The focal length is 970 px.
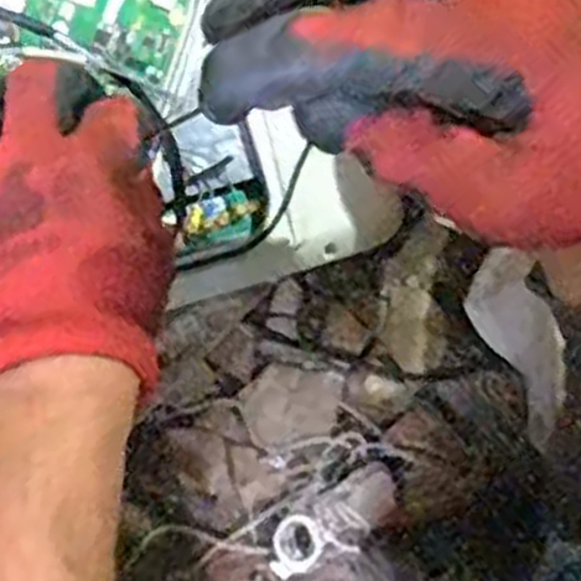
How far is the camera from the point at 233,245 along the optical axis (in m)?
0.475

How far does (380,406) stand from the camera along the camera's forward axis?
0.848 metres

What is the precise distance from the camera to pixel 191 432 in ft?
2.728

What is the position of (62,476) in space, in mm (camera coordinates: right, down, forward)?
(-71, 57, 309)

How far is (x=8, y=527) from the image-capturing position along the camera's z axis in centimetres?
29.6

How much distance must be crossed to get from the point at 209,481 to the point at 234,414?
0.057 meters

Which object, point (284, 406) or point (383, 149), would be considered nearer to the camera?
point (383, 149)

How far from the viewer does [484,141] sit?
27.3cm

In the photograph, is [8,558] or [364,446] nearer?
[8,558]

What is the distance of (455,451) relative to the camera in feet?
2.766

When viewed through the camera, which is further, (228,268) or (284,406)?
(284,406)

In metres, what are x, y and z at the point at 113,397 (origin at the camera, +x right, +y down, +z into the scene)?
(-0.061, 0.035, 0.336)

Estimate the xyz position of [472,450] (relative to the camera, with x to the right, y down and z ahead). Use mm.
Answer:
(150, 129, 845)

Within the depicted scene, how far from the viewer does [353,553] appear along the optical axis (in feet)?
2.708

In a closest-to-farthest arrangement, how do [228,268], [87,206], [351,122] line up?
[351,122]
[87,206]
[228,268]

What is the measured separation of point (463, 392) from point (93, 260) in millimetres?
563

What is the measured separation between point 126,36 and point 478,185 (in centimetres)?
22.3

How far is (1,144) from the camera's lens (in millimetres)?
353

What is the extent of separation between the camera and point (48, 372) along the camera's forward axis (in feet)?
1.088

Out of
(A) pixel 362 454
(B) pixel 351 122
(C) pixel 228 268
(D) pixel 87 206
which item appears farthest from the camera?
(A) pixel 362 454

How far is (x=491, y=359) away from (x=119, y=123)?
554 mm

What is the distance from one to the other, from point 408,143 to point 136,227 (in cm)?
12.1

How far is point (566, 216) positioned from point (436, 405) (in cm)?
59.0
